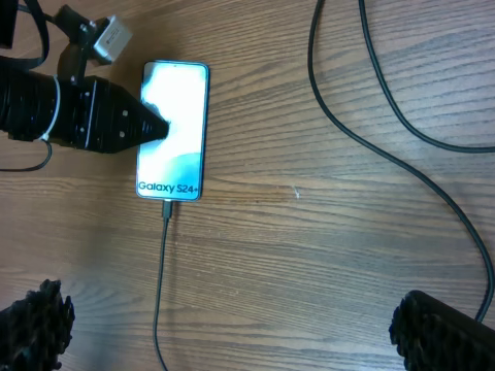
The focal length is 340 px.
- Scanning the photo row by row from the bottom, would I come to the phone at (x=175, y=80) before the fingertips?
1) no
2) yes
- 1
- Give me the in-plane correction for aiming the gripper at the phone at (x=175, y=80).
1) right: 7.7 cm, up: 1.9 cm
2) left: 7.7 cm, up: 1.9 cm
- 2
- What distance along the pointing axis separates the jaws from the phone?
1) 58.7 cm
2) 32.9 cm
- 2
